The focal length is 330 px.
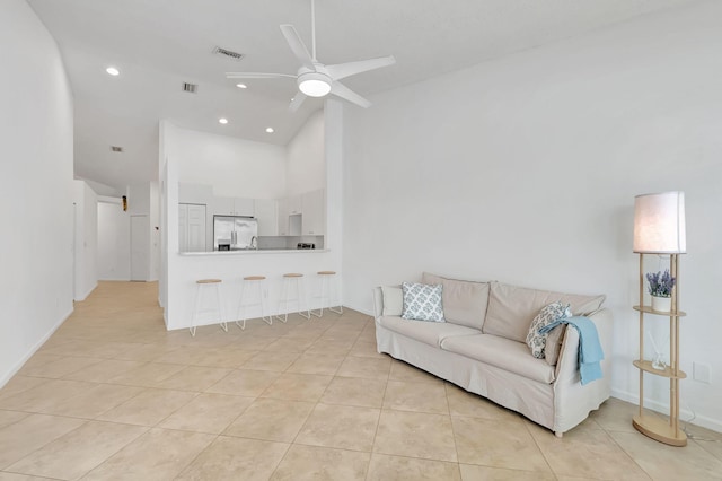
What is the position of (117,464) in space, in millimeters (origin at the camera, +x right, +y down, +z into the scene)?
(-1381, 1272, 1859)

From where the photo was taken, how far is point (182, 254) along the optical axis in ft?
14.6

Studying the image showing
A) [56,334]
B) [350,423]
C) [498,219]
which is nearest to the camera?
[350,423]

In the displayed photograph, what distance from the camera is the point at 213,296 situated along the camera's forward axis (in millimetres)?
4762

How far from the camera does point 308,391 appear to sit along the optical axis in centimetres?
276

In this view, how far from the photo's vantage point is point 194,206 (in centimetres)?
642

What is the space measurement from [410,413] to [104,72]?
241 inches

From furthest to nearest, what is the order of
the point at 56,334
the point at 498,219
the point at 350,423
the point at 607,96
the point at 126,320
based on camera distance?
the point at 126,320
the point at 56,334
the point at 498,219
the point at 607,96
the point at 350,423

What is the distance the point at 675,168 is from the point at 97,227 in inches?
458

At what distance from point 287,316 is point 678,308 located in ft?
14.7

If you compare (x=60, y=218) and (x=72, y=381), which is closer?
(x=72, y=381)

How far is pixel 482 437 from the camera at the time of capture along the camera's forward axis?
2.16 metres

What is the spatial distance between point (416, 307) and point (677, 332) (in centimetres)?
201

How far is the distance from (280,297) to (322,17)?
12.7ft

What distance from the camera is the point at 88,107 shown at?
5781 millimetres

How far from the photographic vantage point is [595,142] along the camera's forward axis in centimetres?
289

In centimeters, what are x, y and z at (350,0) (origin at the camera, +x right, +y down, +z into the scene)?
(-10, -221, 302)

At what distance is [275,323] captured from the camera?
4820 mm

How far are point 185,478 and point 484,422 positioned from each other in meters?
1.91

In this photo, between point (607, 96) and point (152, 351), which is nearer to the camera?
point (607, 96)

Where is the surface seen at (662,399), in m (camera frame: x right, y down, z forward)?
(2.34, 1.23, 2.54)

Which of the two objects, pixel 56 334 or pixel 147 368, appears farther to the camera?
pixel 56 334

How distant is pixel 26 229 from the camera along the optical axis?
3.31 m
